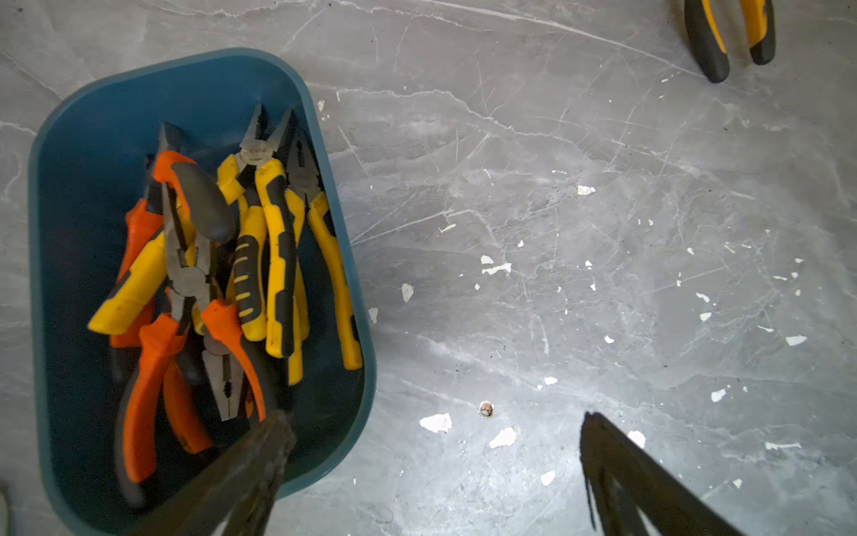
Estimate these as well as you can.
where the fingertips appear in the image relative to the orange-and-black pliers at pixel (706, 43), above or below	below
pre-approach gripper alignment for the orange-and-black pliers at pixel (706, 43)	243 mm right / 128 mm up
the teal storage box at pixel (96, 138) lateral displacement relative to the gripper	220 mm left
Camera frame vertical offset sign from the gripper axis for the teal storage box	up
